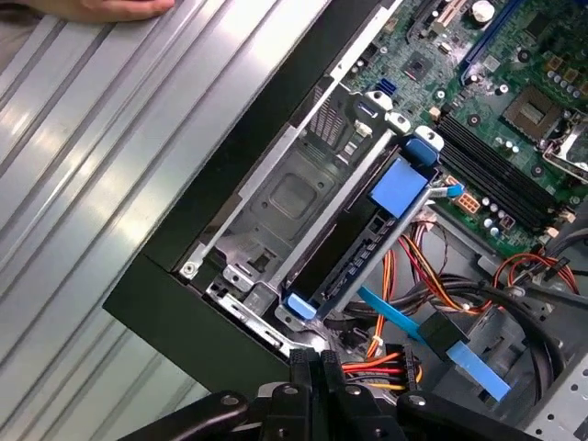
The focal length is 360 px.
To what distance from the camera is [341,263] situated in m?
0.200

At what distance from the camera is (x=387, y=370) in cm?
17.4

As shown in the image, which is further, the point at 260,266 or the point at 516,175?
the point at 516,175

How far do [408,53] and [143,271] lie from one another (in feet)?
0.971

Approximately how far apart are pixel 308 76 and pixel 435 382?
307 mm

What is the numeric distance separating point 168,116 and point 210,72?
60mm

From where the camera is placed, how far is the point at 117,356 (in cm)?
35.8

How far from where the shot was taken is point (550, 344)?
0.787 ft

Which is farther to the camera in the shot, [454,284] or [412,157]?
[454,284]

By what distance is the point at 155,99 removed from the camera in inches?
13.94

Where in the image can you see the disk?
[354, 254]

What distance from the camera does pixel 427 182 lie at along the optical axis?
0.204 m

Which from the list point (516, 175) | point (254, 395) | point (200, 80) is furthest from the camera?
point (200, 80)

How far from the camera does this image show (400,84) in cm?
33.2

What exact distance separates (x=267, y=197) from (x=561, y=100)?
28.6 centimetres

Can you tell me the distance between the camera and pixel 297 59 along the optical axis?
0.178 metres

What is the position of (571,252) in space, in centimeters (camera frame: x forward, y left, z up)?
(34.2, -26.4, -2.6)

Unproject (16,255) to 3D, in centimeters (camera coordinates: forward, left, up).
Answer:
(35.7, 27.6, -3.0)
